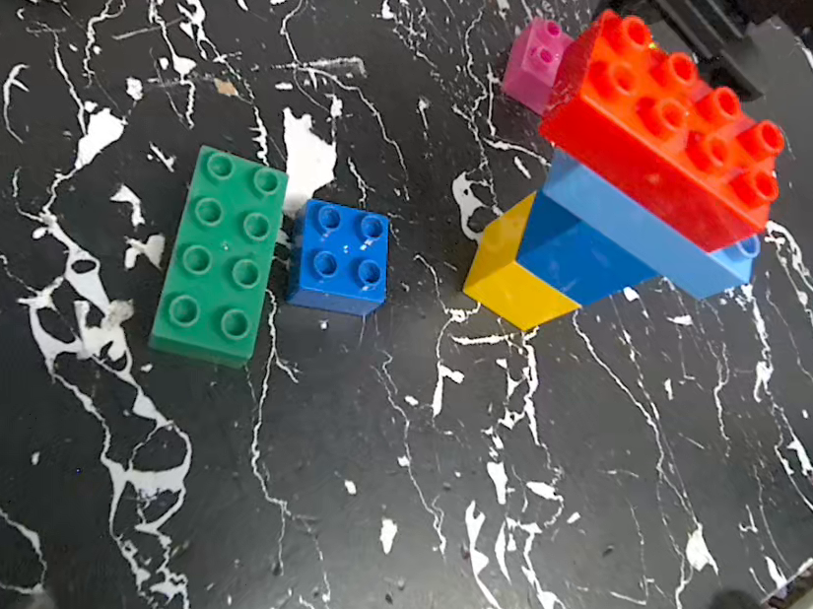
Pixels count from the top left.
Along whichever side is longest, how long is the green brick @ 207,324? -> 6.5 cm
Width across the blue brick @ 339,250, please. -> 3.3 cm
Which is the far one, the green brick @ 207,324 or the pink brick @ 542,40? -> the pink brick
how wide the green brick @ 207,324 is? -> 3.0 cm
